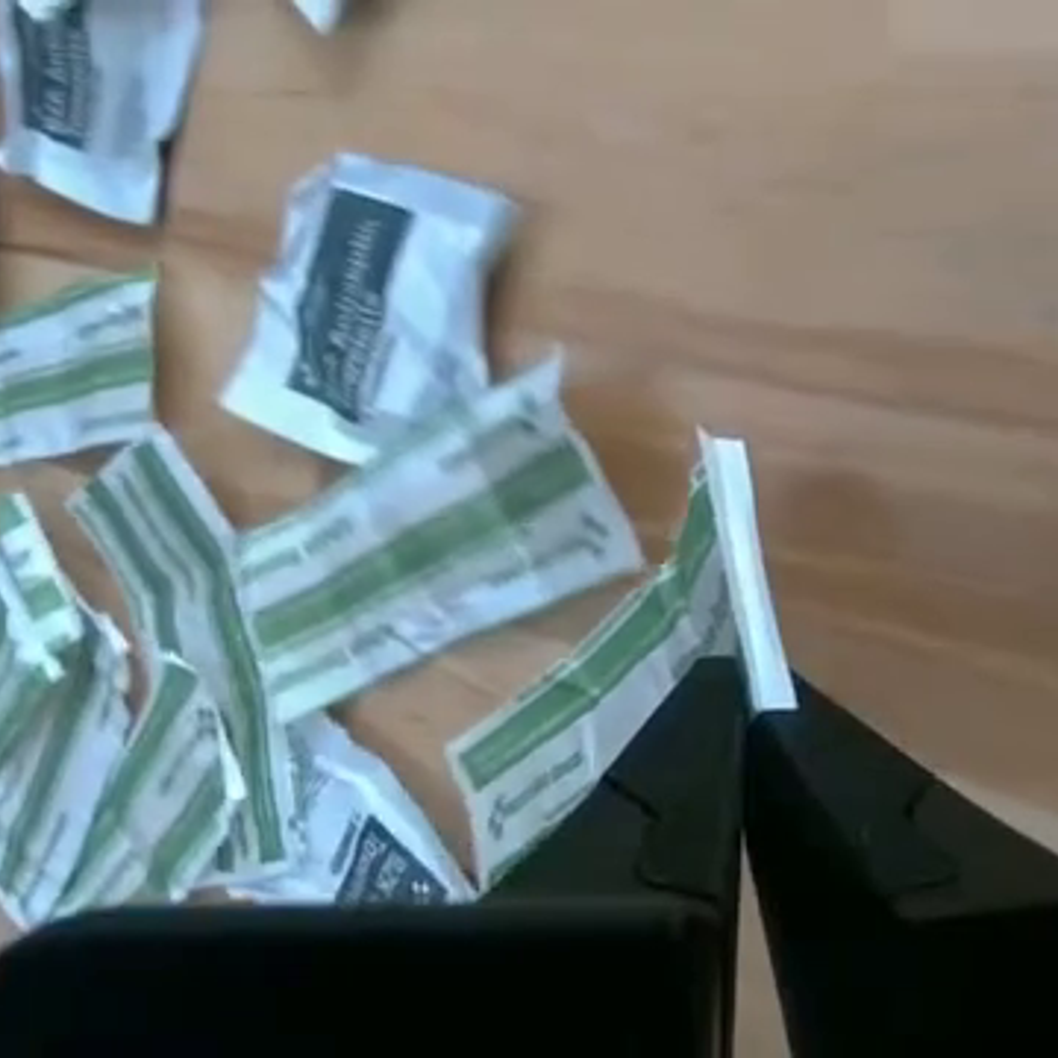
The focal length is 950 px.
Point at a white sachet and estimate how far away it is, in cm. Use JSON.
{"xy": [362, 357], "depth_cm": 15.8}
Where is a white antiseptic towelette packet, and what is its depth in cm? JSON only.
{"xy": [474, 527], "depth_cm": 14.9}
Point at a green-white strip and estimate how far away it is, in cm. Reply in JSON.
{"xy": [154, 524], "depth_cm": 18.7}
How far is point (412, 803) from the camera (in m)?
0.161
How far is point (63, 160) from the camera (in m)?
0.194
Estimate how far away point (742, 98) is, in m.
0.125
